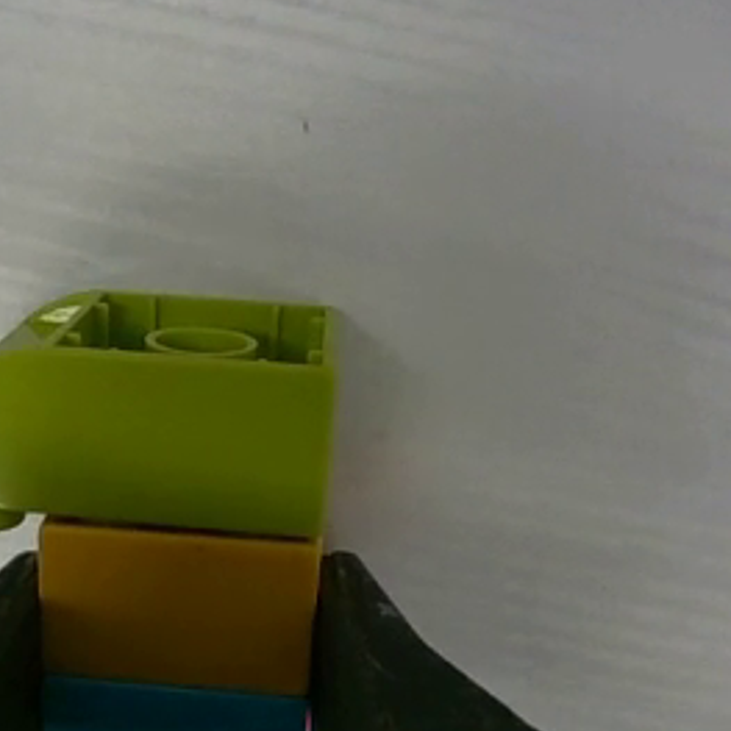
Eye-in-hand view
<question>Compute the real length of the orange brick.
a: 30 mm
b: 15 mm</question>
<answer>a</answer>
